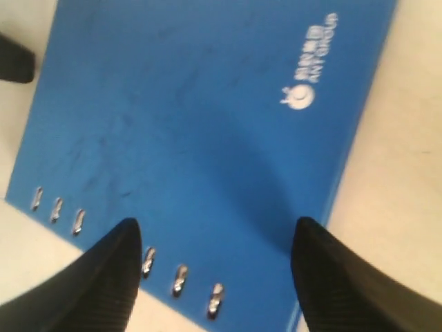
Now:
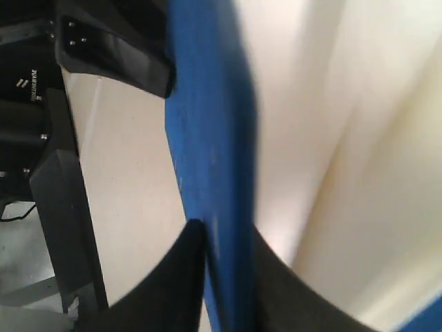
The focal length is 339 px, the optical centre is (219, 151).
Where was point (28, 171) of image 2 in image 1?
out of view
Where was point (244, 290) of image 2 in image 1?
on the gripper
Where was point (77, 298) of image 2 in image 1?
out of view
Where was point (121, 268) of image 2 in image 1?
out of view
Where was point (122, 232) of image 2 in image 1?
out of view
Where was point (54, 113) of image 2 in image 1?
out of view
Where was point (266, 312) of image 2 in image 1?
on the gripper
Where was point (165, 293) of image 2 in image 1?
on the gripper
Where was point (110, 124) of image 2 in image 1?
out of view
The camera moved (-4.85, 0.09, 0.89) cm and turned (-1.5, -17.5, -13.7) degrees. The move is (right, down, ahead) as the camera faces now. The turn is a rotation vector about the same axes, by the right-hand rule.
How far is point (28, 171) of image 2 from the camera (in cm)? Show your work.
Match in image 1: out of view, so can't triangulate
Depth by eye ≈ 47.7 cm
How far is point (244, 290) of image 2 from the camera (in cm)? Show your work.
Match in image 1: it moves with the camera, so can't triangulate
Depth by eye ≈ 8.2 cm
